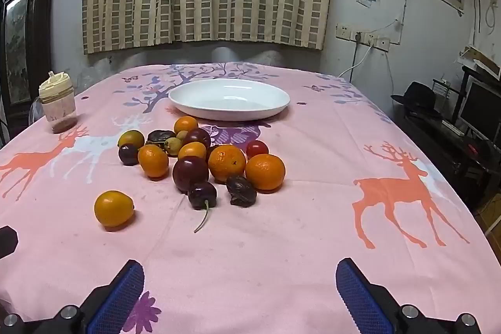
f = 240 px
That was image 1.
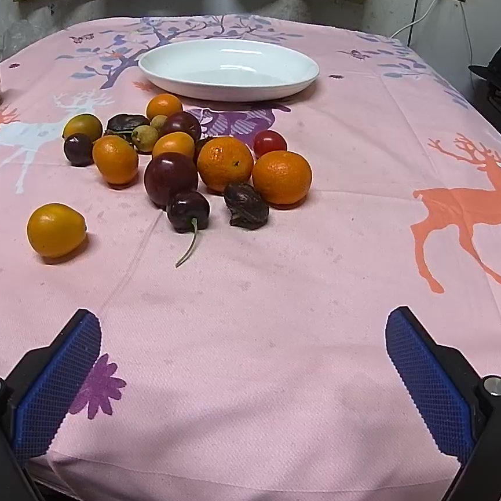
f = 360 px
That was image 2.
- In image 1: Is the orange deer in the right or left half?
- Right.
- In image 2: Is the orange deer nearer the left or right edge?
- Right.
